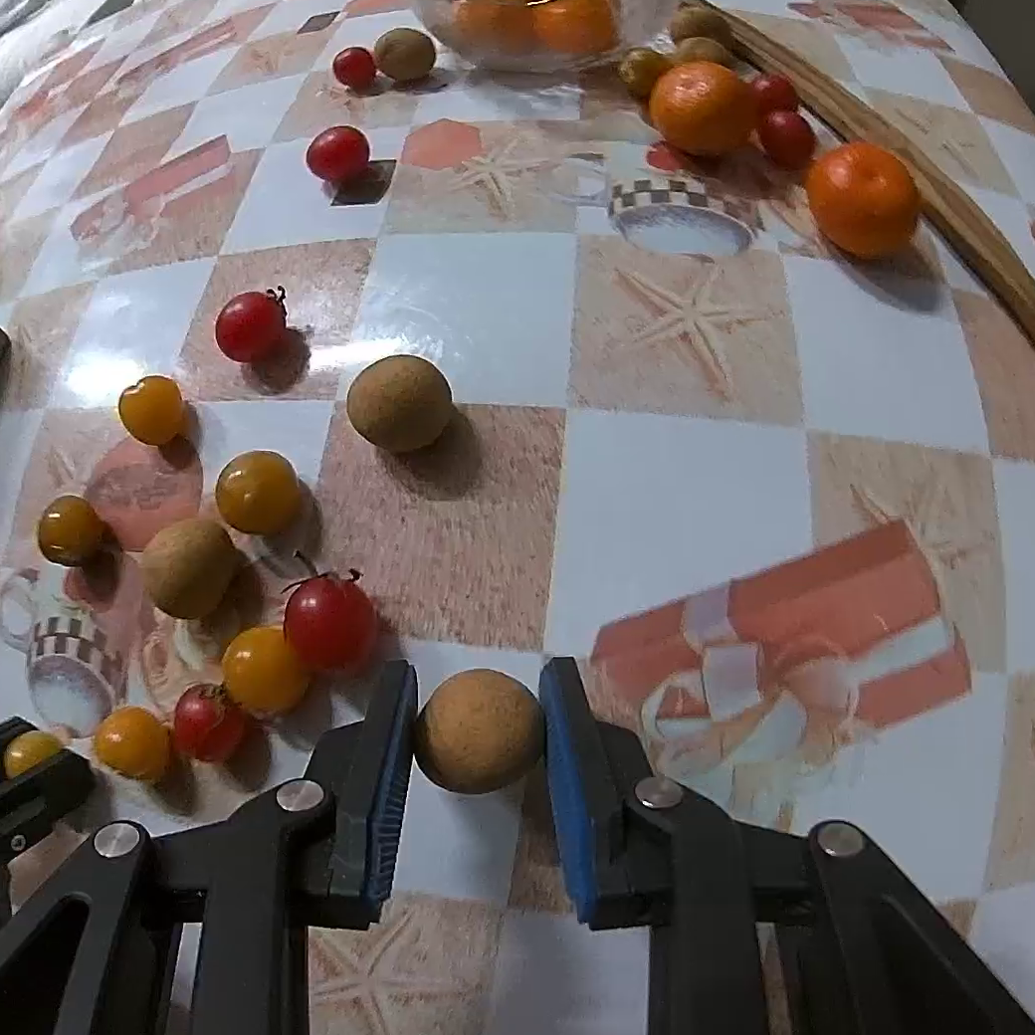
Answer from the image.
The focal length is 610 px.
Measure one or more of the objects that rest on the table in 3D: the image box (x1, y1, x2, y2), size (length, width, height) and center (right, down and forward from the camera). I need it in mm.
red cherry tomato: [173, 684, 247, 762], [19, 17, 15], [-75, 53, 136] mm
red cherry tomato: [215, 288, 287, 362], [20, 20, 18], [-79, -57, 169] mm

